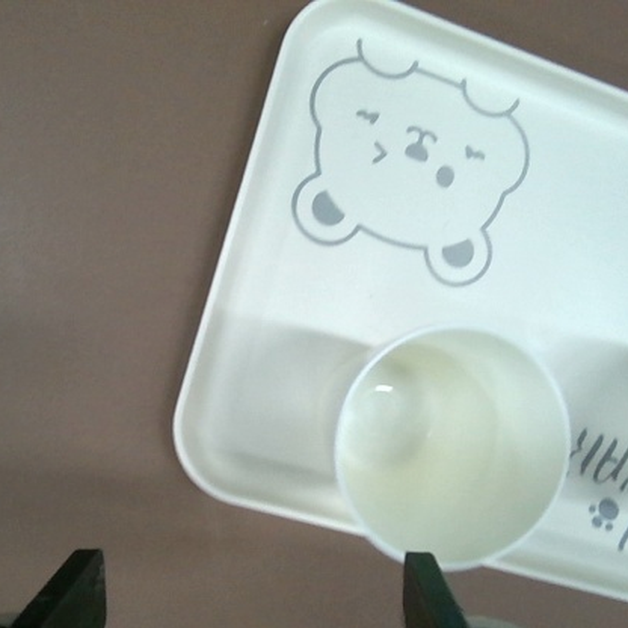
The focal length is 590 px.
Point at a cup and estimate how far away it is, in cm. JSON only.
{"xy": [452, 449], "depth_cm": 24.1}
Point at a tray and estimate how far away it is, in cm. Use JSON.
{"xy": [441, 177], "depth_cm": 25.8}
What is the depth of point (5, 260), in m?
0.240
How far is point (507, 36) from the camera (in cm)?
26.2
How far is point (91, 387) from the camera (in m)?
0.247
